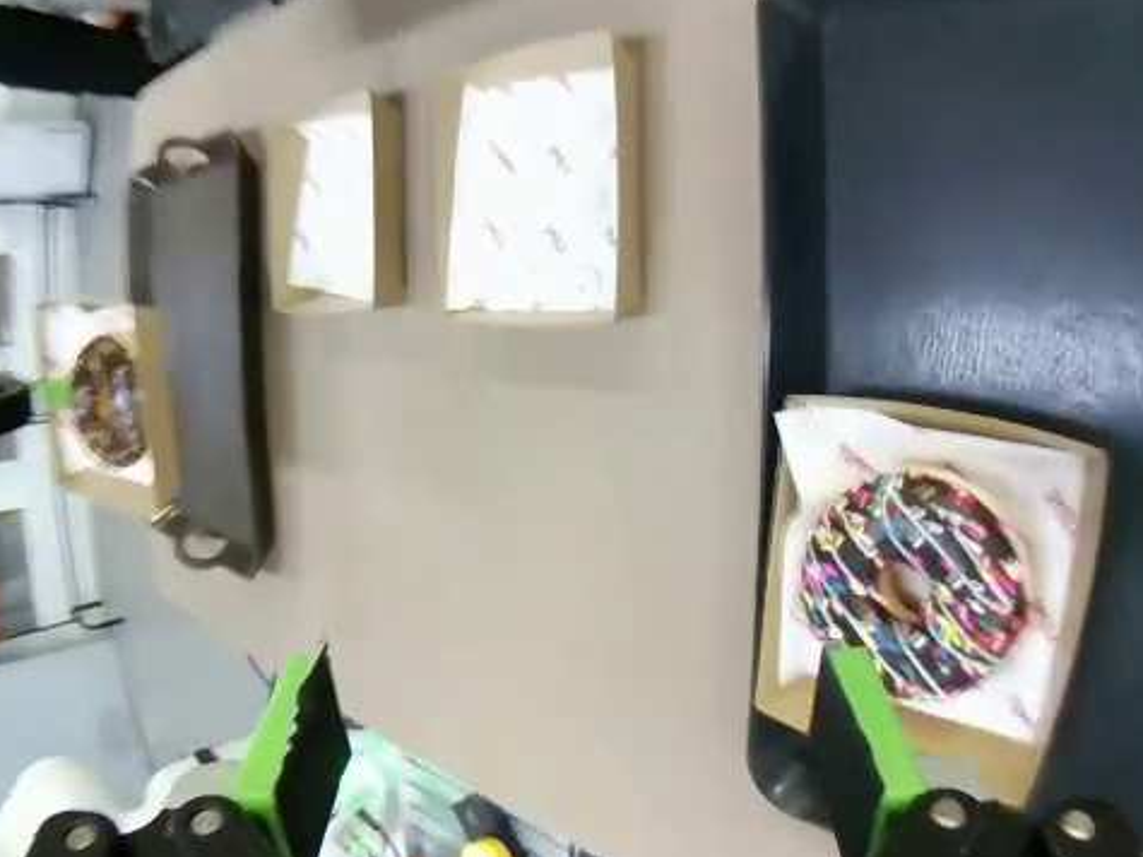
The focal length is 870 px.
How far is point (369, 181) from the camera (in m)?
0.53
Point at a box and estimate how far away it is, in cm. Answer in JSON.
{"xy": [542, 174], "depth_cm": 46.3}
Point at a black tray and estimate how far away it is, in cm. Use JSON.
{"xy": [1045, 179], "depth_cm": 28.8}
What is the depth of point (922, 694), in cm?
31.7
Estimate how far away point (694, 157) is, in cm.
39.9
